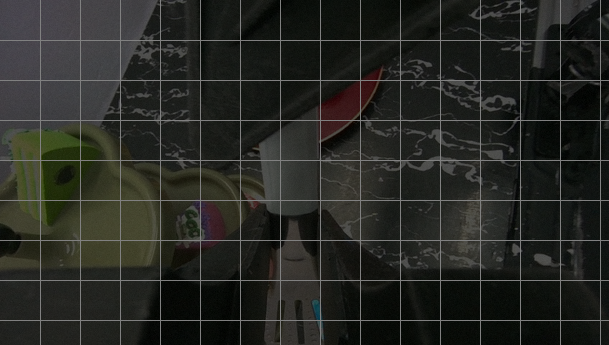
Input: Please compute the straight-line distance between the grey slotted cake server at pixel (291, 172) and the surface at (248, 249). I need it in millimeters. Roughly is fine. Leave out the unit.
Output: 36
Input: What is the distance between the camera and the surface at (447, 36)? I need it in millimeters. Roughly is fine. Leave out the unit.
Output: 477
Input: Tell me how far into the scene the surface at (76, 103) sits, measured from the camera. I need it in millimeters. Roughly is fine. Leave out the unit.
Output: 569
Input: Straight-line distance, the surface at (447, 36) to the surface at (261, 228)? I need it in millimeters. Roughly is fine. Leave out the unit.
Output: 497
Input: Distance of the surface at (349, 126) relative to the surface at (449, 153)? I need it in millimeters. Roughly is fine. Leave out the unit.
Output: 146
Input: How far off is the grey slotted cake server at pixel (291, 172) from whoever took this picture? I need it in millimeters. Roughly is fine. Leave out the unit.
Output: 117
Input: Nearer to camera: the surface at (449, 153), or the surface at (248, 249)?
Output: surface at (248, 249)
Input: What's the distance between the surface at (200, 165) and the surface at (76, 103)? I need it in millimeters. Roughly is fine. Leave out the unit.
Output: 279
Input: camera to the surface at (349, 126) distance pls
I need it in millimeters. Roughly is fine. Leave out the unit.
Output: 472
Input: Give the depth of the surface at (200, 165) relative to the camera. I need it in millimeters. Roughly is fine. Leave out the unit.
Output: 517
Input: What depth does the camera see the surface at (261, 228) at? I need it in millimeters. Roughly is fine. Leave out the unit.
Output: 112
